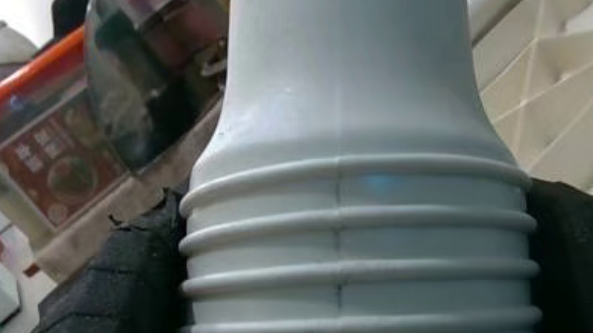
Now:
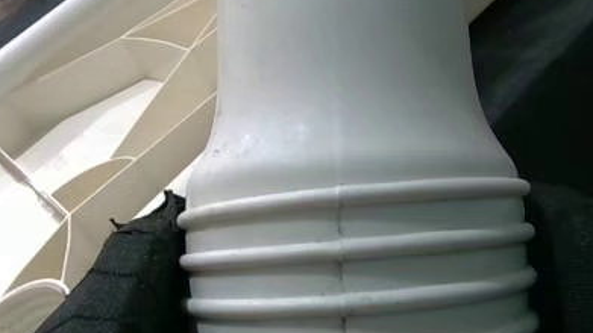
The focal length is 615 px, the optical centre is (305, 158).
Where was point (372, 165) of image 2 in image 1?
moved
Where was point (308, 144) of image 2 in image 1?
moved
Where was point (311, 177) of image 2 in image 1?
moved
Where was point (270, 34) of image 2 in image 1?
moved
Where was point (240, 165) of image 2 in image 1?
moved
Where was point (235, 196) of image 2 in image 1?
moved
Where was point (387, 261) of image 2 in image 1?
moved
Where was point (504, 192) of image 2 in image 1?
on the gripper
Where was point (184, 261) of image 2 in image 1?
on the gripper
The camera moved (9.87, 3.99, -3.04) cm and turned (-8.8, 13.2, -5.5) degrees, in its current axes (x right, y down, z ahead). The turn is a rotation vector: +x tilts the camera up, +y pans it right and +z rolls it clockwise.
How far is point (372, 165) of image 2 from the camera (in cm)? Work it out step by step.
Match in image 1: it moved, so can't triangulate
Estimated depth ≈ 7.0 cm
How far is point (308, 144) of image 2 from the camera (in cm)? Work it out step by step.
Match in image 1: it moved, so can't triangulate
Estimated depth ≈ 7.3 cm
